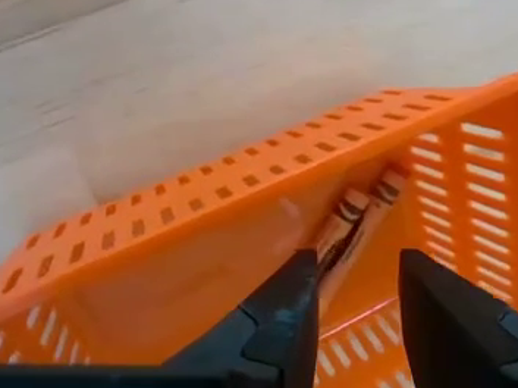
Compared with the jaws, the orange basket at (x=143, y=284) is off to the left.
In the gripper's forward direction, the gap from the tips to the orange basket measures 4.2 centimetres.
